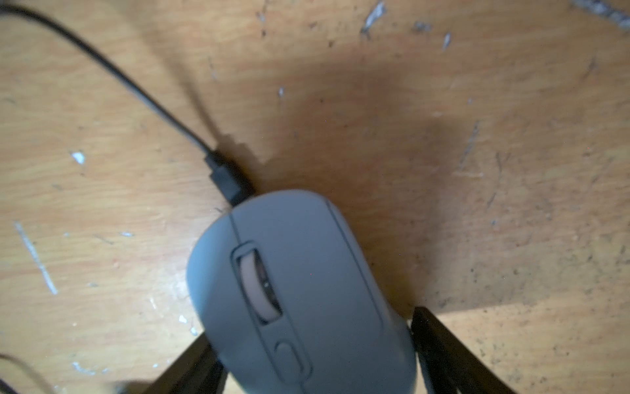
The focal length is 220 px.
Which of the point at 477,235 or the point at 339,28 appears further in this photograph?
the point at 477,235

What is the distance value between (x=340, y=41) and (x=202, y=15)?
4.1 centimetres

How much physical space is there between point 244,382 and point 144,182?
0.071 m

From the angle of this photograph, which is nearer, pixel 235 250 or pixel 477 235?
pixel 235 250

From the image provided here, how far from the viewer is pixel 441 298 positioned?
0.095 meters

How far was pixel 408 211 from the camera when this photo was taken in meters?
0.083

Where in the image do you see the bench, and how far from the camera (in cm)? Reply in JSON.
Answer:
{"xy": [477, 136], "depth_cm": 7.5}

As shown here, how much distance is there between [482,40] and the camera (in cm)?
6.6

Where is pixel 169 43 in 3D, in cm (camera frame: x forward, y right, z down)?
(6.7, -4.5, -4.3)

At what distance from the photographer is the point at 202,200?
8.1 centimetres

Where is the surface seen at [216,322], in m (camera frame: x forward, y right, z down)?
(0.066, -0.030, 0.035)

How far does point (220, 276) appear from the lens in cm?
6.4

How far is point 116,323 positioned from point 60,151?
7.2 cm

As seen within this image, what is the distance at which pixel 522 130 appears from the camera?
0.074 meters

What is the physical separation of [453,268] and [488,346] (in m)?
0.047

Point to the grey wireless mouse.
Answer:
(299, 290)

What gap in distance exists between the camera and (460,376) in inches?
2.65

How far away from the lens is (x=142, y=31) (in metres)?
0.066
